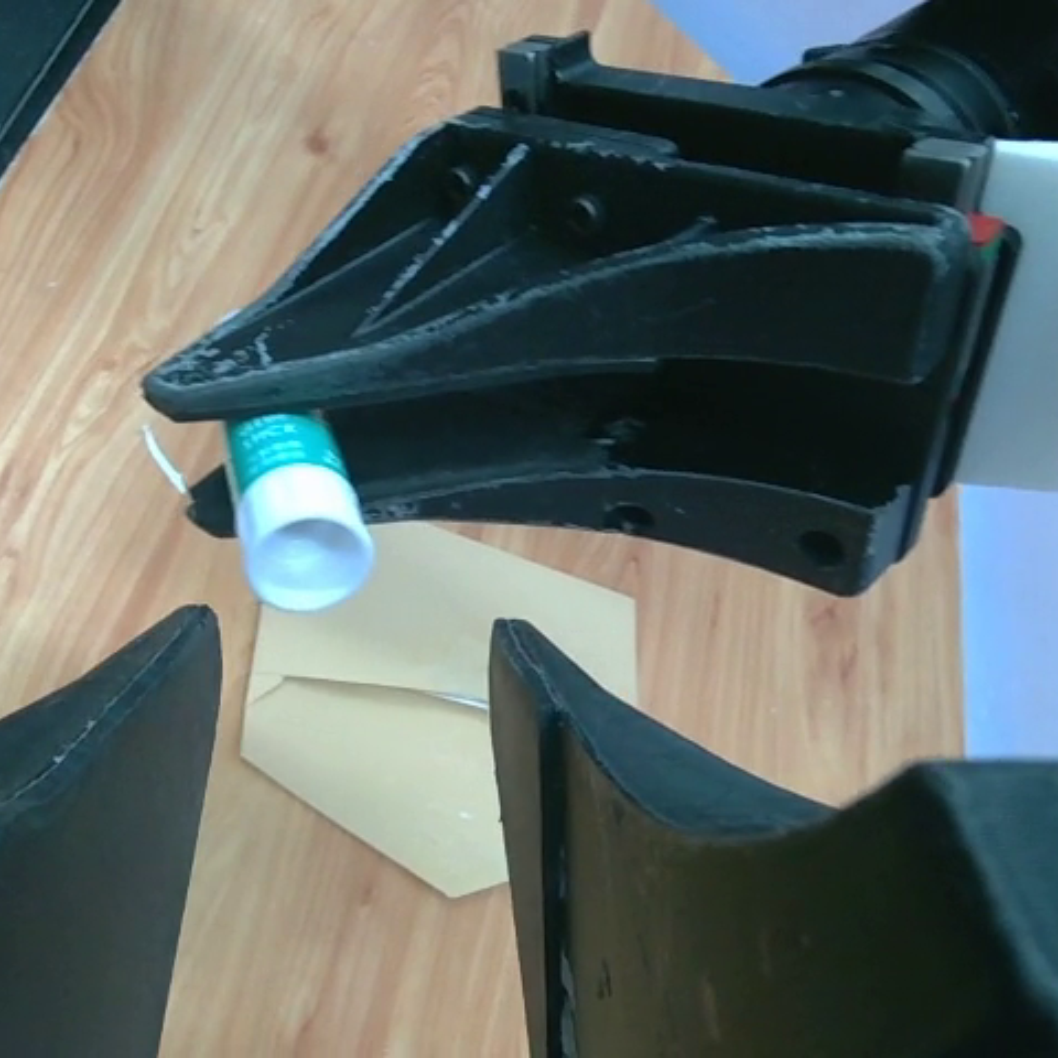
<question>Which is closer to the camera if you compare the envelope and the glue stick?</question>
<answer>glue stick</answer>
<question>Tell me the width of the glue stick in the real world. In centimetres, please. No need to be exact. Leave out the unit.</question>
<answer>2</answer>
